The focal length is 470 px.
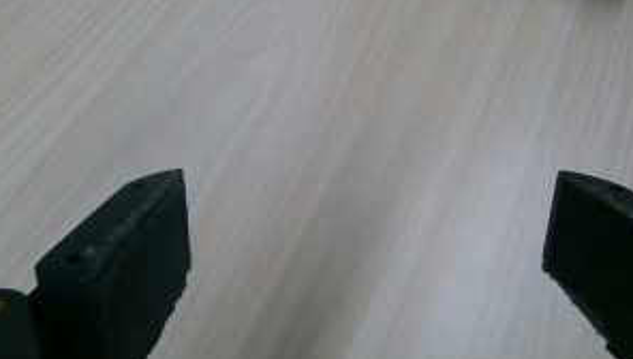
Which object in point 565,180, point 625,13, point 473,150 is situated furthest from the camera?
point 625,13

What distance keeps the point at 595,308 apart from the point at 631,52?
0.725 feet

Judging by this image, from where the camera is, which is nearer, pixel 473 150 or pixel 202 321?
pixel 202 321

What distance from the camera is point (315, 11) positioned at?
0.751 feet

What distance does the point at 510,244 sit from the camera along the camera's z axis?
0.199m

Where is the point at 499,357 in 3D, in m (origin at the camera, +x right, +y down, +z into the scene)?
(0.072, 0.071, 0.183)

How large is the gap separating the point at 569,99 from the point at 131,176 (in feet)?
0.690

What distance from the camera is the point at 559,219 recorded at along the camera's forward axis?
91 millimetres

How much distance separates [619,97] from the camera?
23.2 cm

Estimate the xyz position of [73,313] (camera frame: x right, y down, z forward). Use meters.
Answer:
(-0.033, 0.018, 0.064)

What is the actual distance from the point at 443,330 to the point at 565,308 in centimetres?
5.5

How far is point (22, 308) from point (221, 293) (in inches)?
4.73

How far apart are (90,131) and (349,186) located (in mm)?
111

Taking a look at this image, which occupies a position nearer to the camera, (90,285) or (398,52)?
(90,285)

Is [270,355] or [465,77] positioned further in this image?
[465,77]

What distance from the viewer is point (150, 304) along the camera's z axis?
79mm

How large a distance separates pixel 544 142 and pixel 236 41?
0.154 metres

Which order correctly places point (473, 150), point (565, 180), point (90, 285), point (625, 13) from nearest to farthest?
point (90, 285) → point (565, 180) → point (473, 150) → point (625, 13)

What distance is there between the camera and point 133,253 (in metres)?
0.073

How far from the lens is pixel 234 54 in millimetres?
215

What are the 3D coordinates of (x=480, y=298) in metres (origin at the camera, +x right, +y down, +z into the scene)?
(0.067, 0.049, 0.190)

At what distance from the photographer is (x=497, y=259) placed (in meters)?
0.196

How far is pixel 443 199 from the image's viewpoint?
203 mm
